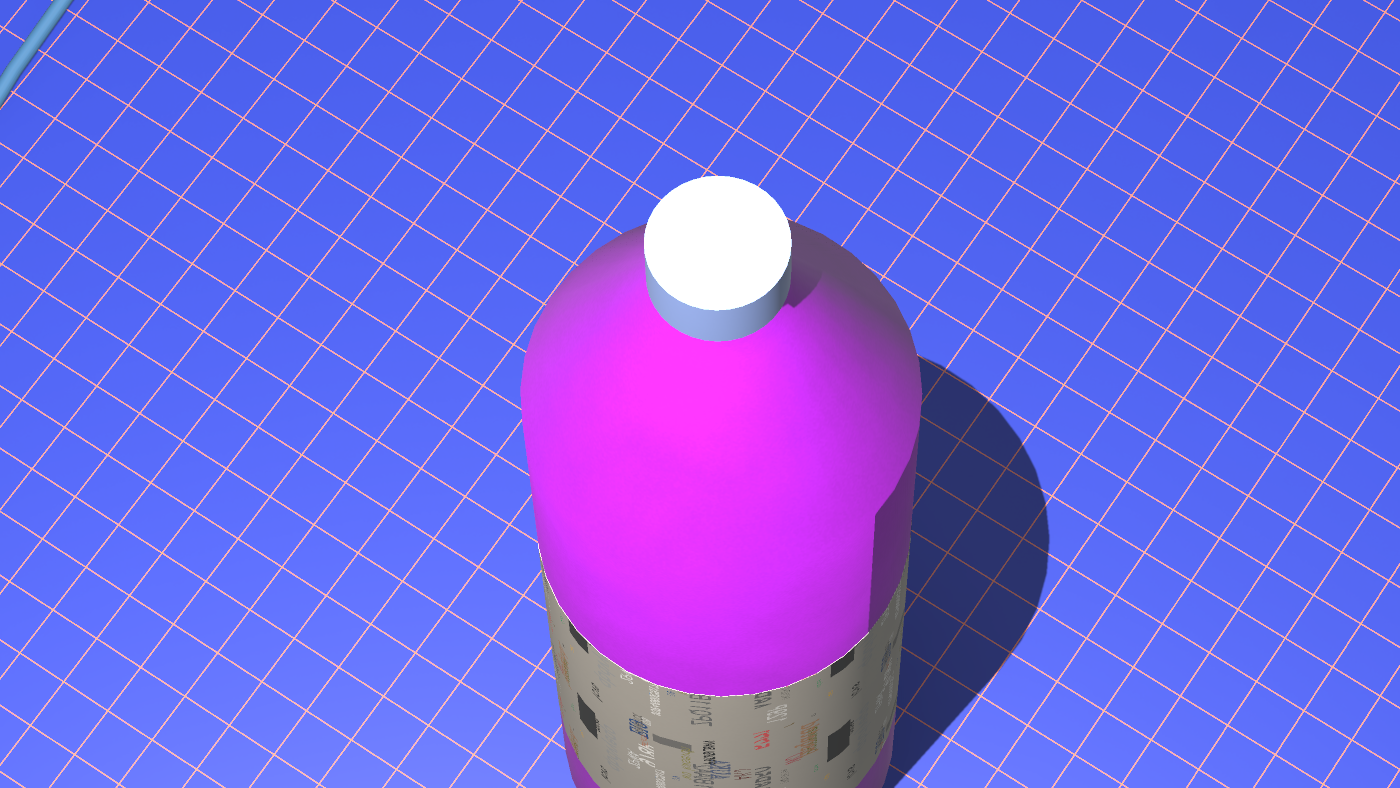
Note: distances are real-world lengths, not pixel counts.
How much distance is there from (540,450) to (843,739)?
0.161m

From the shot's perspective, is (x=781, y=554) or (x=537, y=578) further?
(x=537, y=578)

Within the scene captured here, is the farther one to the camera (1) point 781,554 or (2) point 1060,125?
(2) point 1060,125

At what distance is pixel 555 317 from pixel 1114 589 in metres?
0.282

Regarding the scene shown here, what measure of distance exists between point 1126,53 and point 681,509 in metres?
0.363

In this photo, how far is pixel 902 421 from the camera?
38.52 inches

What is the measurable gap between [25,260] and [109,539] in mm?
88

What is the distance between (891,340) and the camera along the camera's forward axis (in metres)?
0.980

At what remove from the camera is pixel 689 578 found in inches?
38.28

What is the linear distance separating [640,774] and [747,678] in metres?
0.091

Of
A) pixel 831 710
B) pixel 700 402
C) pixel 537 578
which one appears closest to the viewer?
pixel 700 402

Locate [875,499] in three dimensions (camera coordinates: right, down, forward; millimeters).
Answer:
(38, 23, 976)

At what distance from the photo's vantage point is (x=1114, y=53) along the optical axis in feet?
4.195

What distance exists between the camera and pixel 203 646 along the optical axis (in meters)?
1.214

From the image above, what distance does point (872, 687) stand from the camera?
1093mm

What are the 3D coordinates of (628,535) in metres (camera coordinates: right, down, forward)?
(-0.015, 0.030, 0.970)

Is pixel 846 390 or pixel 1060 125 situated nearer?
pixel 846 390

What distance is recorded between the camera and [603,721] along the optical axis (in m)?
1.097

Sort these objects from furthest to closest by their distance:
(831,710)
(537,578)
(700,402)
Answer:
(537,578), (831,710), (700,402)

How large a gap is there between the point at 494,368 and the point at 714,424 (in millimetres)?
306

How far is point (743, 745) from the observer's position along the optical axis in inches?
42.42

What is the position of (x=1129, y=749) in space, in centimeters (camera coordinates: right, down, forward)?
(11.4, 9.4, 119.9)

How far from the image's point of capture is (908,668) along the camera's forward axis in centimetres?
120.9
